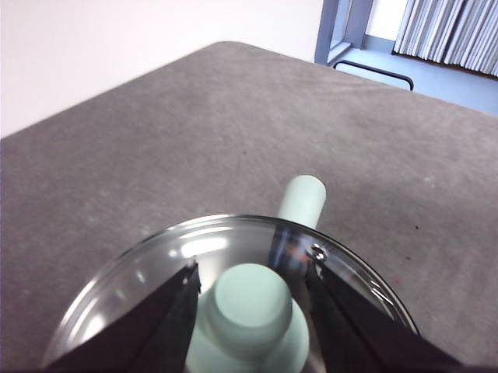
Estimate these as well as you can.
1. Hey, is the hand aimed at the lid at (222, 241) to within about 17 mm?
A. No B. Yes
A
2. Would a 47 mm advance of the TCP along its approach vector fall short of the lid at (222, 241)?
A. Yes B. No
A
